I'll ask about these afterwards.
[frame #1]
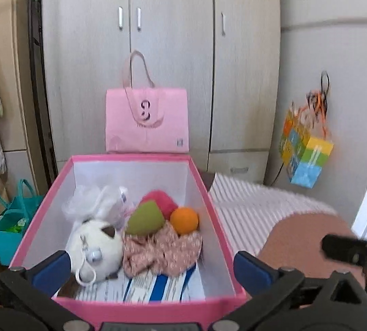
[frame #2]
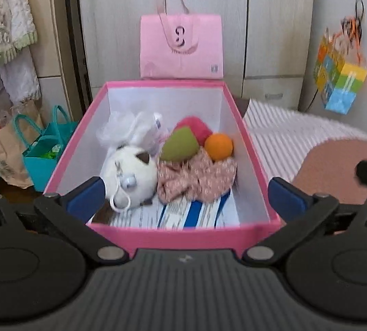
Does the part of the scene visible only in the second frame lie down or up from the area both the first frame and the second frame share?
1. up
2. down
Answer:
2
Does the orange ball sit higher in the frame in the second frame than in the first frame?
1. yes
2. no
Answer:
1
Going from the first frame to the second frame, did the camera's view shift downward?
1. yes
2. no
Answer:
1
